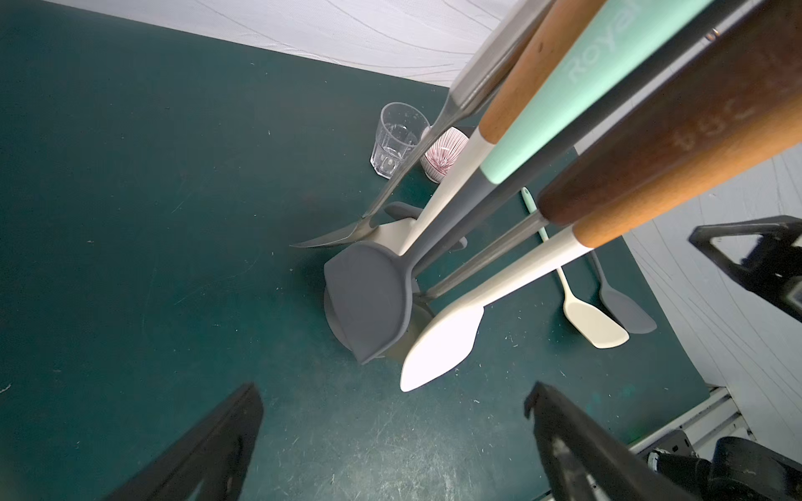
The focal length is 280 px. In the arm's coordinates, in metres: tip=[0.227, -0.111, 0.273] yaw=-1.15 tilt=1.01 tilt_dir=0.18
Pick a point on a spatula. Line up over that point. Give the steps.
Spatula: pixel (447, 343)
Where the gripper would land: (314, 403)
Gap right in the picture ~ 0.094 m
Gap up in the picture ~ 0.043 m
Picture right, in the arm's axes = (cos(yaw), sin(yaw)) = (cos(-1.15), sin(-1.15)) = (0.408, -0.913)
Picture up, in the arm's axes = (-sin(yaw), cos(yaw)) = (0.913, 0.408)
Move = gap right * picture right + gap up * picture up = 0.094 * (0.408, -0.913) + 0.043 * (0.913, 0.408) = (0.078, -0.068) m
Target = tip + move = (0.227, -0.111) + (0.078, -0.068) = (0.305, -0.179) m
Length of the move = sqrt(0.078**2 + (-0.068)**2) = 0.103 m
Lined up before moving (within 0.02 m)? 0.103 >= 0.02, so no
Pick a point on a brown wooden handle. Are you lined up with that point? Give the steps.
Brown wooden handle: pixel (719, 92)
Where the gripper would land: (314, 403)
Gap right in the picture ~ 0.049 m
Gap up in the picture ~ 0.059 m
Picture right, in the arm's axes = (cos(yaw), sin(yaw)) = (cos(-1.15), sin(-1.15)) = (0.408, -0.913)
Picture up, in the arm's axes = (-sin(yaw), cos(yaw)) = (0.913, 0.408)
Move = gap right * picture right + gap up * picture up = 0.049 * (0.408, -0.913) + 0.059 * (0.913, 0.408) = (0.074, -0.021) m
Target = tip + move = (0.227, -0.111) + (0.074, -0.021) = (0.301, -0.132) m
Length of the move = sqrt(0.074**2 + (-0.021)**2) = 0.077 m
Lined up (within 0.02 m)? 0.077 >= 0.02, so no
